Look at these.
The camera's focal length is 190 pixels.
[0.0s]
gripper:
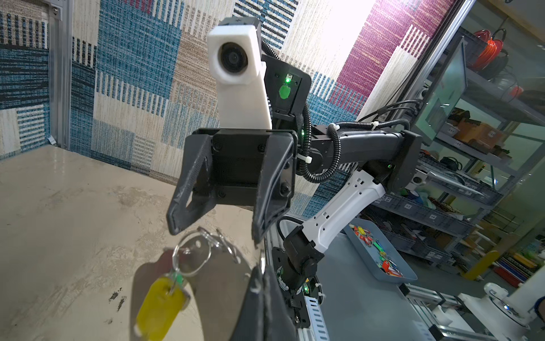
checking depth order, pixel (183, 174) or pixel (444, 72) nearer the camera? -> pixel (183, 174)
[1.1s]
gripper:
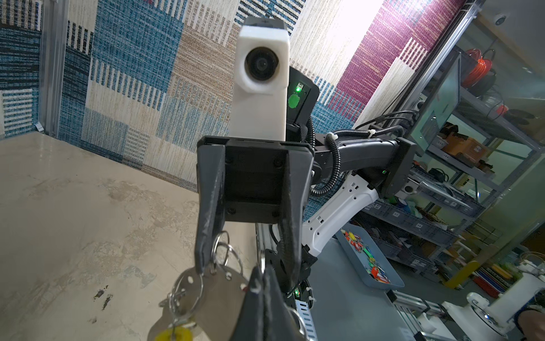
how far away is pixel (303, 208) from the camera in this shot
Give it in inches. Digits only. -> 4.6
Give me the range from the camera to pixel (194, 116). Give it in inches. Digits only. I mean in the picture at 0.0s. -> 25.4
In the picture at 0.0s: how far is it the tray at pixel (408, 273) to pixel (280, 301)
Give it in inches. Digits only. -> 36.3
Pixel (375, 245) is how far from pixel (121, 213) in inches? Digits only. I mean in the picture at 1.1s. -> 39.0
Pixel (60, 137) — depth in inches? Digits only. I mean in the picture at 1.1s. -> 25.0
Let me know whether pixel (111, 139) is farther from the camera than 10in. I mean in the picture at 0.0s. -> yes
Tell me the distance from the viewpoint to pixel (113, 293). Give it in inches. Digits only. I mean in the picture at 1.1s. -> 13.1
